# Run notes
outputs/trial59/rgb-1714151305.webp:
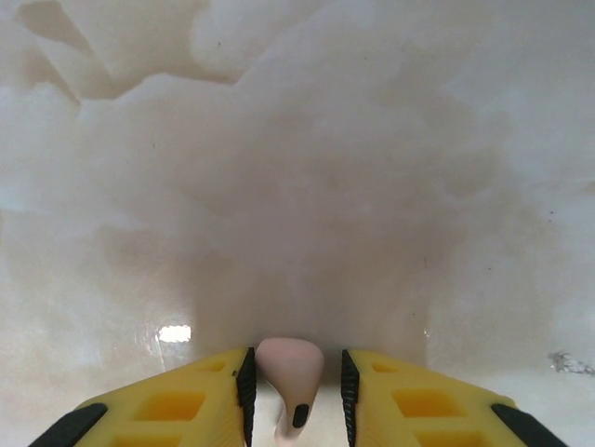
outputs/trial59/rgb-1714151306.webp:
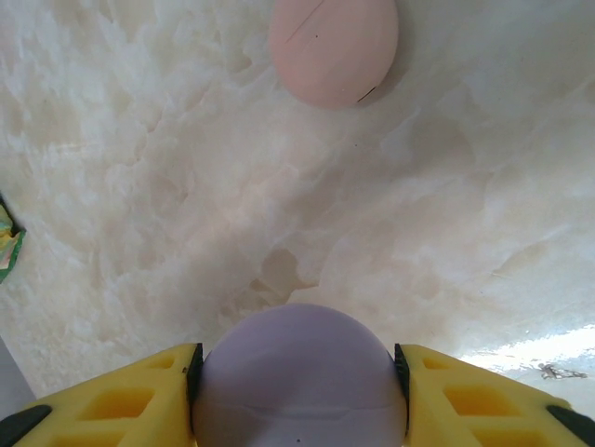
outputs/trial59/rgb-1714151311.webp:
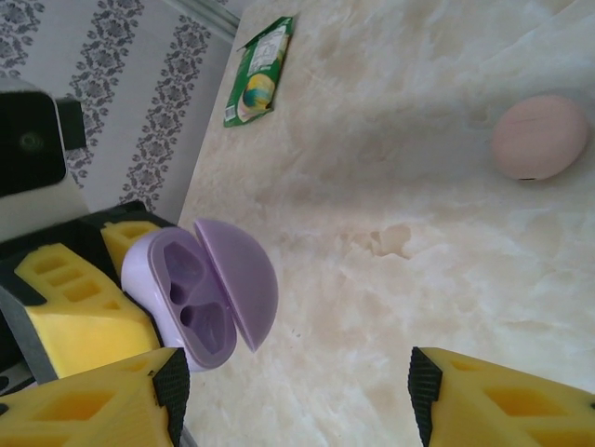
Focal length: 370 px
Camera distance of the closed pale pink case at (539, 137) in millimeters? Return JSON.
{"estimate_mm": 201}
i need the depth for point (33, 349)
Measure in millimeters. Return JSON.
{"estimate_mm": 124}
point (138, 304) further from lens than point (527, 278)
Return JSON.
{"estimate": false}
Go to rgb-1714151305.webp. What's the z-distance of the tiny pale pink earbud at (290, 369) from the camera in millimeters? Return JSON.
{"estimate_mm": 87}
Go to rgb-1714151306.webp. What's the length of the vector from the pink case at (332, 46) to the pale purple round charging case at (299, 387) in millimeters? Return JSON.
{"estimate_mm": 109}
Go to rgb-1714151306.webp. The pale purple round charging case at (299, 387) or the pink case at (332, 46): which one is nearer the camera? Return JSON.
{"estimate": "pale purple round charging case"}
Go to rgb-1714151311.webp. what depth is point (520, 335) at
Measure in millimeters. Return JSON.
{"estimate_mm": 200}
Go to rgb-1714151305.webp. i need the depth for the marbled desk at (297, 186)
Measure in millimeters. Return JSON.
{"estimate_mm": 82}
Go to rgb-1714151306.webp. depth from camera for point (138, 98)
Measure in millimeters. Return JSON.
{"estimate_mm": 215}
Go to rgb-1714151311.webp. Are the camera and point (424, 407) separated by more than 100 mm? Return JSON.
{"estimate": false}
